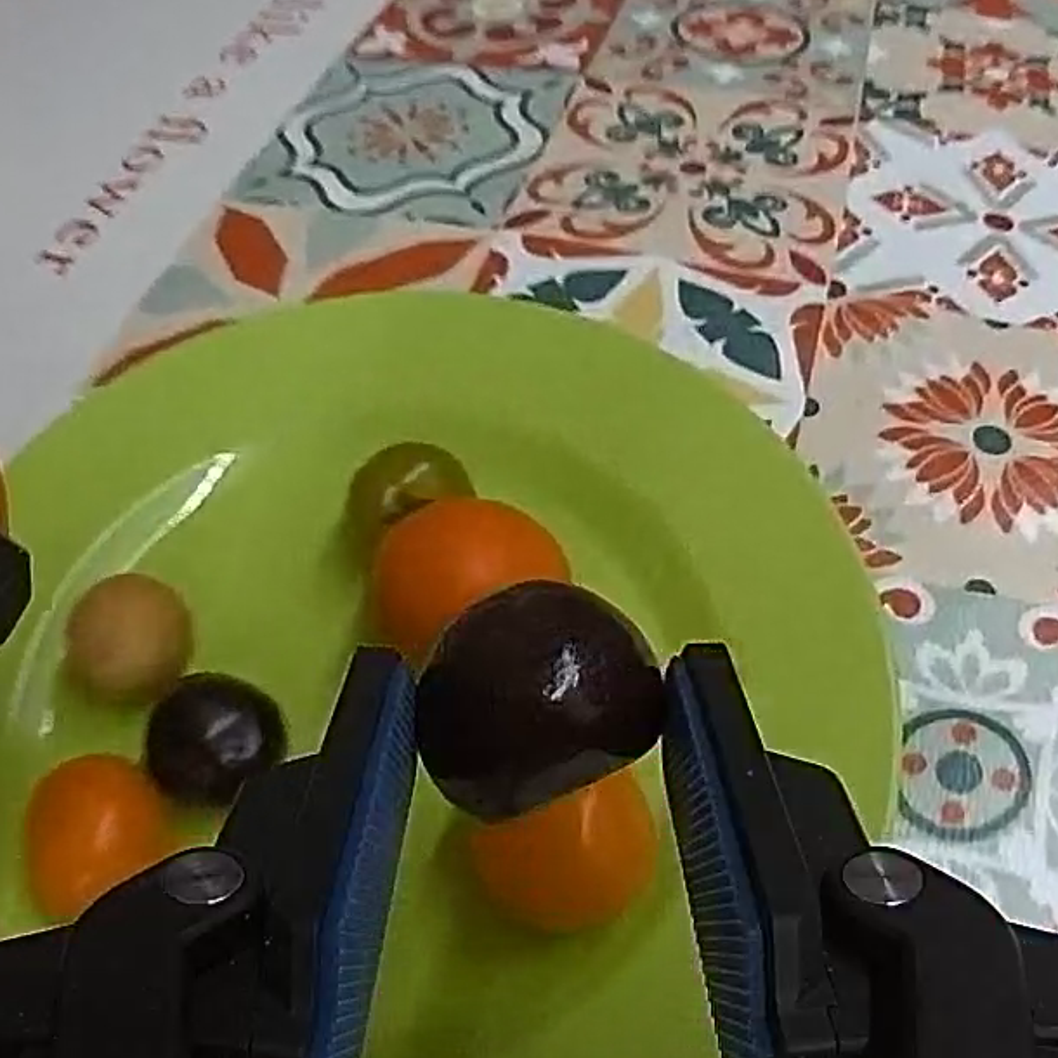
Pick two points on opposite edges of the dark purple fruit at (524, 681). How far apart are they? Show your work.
Actual size ~ 2.4 cm
Endpoints: (485, 598), (575, 788)
Size in the image = sqrt((575 - 485)**2 + (788 - 598)**2) = 210 px
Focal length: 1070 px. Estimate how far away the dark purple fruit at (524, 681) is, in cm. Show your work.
Distance = focal length * actual size / size in the image = 1070 * 2.4 / 210 = 12.2 cm
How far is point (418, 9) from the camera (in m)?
0.424
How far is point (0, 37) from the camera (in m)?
0.461
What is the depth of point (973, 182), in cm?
32.3
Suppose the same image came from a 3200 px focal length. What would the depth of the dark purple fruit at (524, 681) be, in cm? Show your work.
Distance = focal length * actual size / size in the image = 3200 * 2.4 / 210 = 36.6 cm
